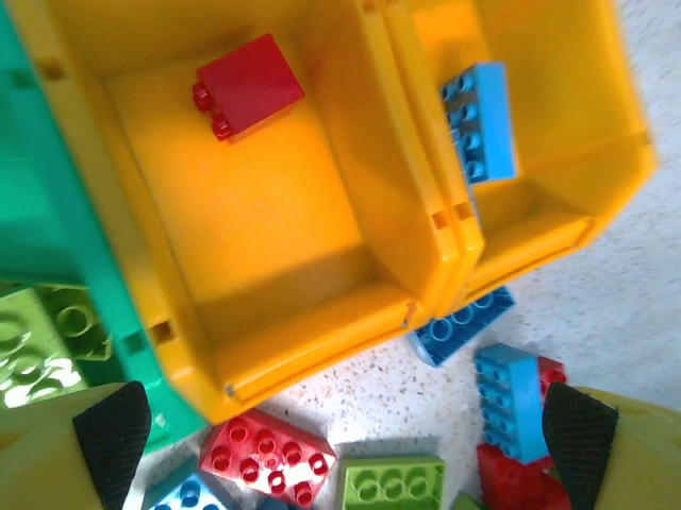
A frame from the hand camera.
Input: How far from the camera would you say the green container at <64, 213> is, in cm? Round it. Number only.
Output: 13
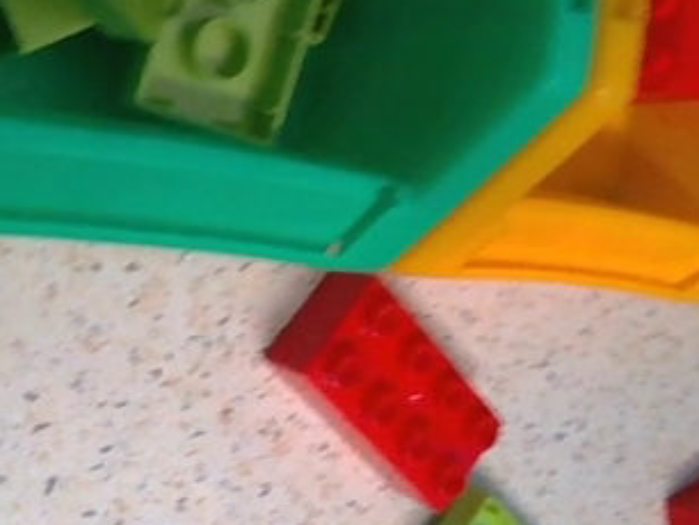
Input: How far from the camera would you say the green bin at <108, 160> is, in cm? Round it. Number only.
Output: 15
